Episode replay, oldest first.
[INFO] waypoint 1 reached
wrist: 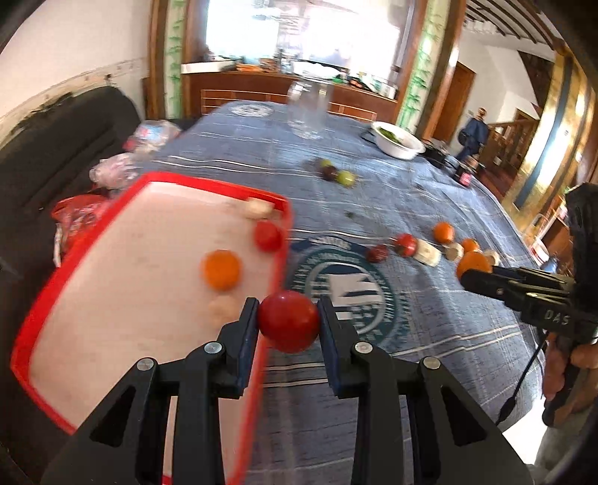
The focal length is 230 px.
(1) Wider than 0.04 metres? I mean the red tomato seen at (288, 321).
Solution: no
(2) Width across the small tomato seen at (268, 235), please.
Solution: around 0.029 metres
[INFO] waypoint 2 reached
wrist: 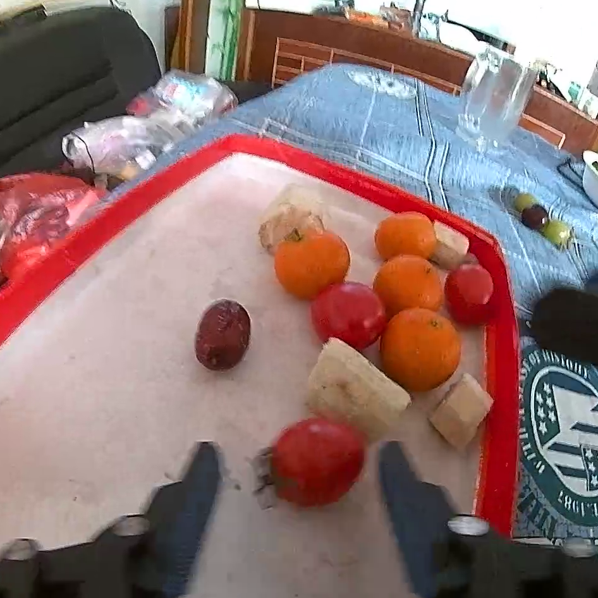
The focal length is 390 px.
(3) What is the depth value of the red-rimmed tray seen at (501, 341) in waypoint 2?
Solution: around 0.175 metres
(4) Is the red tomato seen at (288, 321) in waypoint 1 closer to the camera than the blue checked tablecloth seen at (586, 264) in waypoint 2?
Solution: yes
